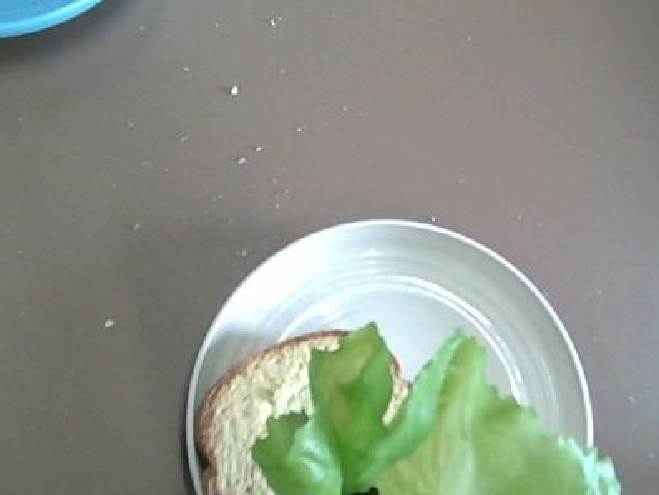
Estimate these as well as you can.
The extra depth of the point at [155, 281] over the lettuce @ [492, 474] is 18.6 cm.
The estimated depth of the bread @ [251, 424] from the camera is 27.7 cm.
Between the point at [349, 113] and the point at [435, 494], the object deeper in the scene is the point at [349, 113].
The point at [156, 72] appears at a camera distance of 37.1 cm.
From the lens, the point at [190, 291] is about 33.2 cm away.
